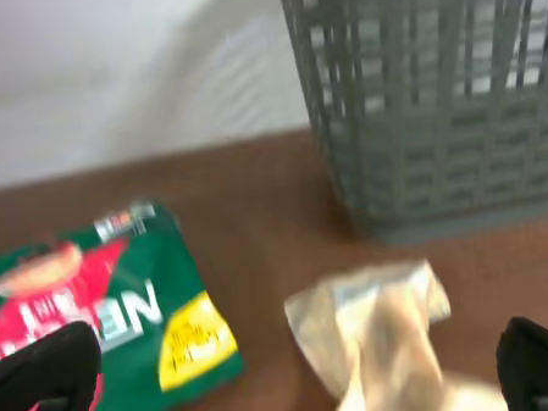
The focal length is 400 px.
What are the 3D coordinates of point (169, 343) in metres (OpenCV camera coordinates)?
(-0.067, 0.090, 0.264)

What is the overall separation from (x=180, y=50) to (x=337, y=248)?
0.359 metres

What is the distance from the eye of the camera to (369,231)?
35.1 cm

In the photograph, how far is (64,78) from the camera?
55.2 centimetres

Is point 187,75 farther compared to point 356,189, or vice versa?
point 187,75

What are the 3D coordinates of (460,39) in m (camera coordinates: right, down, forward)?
(0.112, -0.099, 0.226)

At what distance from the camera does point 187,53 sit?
1.801 ft

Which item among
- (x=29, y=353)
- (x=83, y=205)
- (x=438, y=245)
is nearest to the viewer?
(x=29, y=353)

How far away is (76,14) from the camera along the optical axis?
0.513 meters

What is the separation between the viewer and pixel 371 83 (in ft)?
0.813

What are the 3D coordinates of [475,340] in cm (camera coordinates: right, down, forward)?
(13.9, 9.3, 26.1)

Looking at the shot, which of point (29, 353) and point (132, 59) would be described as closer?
point (29, 353)

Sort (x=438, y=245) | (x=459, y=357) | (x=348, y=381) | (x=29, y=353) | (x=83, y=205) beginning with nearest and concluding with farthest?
(x=29, y=353) < (x=348, y=381) < (x=459, y=357) < (x=438, y=245) < (x=83, y=205)

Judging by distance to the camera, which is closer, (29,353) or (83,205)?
(29,353)

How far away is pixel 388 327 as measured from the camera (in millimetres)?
225

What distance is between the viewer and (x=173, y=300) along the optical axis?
0.897 feet

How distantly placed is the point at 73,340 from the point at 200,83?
1.731 ft

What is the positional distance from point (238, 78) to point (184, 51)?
0.079 m

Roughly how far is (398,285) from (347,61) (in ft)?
0.471

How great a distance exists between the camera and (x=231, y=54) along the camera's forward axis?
55.5cm

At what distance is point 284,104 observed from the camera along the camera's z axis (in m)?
0.599

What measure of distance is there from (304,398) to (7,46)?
1.817 ft

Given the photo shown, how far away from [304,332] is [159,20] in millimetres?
444
